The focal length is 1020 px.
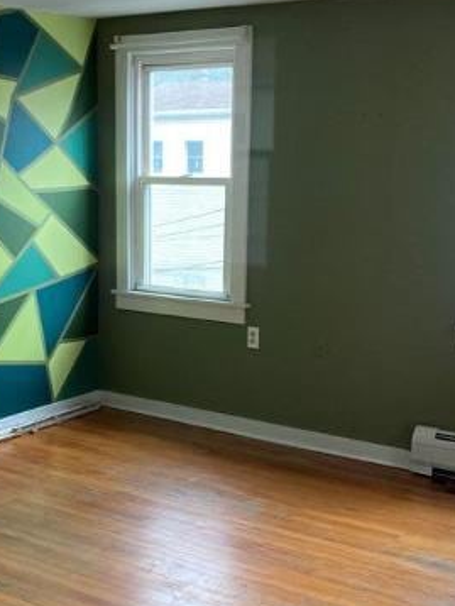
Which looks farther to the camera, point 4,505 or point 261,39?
point 261,39

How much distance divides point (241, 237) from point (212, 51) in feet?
3.10

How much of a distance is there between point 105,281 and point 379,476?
77.5 inches

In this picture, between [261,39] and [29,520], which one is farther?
[261,39]

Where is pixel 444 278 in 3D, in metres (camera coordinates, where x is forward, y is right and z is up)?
(4.70, 0.96, 0.11)

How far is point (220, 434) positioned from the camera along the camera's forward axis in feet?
17.7

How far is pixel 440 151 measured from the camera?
15.3ft

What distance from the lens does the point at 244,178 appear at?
5216 mm

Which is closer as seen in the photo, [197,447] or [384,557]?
[384,557]

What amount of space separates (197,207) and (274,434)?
4.14 feet

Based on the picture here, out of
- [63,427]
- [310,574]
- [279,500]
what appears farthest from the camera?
[63,427]

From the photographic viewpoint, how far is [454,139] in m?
4.61

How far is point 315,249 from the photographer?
5.05 m

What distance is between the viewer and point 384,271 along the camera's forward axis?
4.85 meters

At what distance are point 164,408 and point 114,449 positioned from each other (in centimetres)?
65

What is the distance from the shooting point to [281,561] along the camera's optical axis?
377 cm

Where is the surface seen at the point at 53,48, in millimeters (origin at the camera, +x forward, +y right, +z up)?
(5331, -908, 1321)

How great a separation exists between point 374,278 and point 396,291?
13 cm

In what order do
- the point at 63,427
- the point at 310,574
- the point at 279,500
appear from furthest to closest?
the point at 63,427 > the point at 279,500 > the point at 310,574

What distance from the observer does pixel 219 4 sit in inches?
199

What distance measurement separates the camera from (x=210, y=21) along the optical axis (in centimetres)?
521

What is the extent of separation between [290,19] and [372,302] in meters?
1.40

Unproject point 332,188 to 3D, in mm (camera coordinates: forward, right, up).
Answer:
(4961, 493, 539)
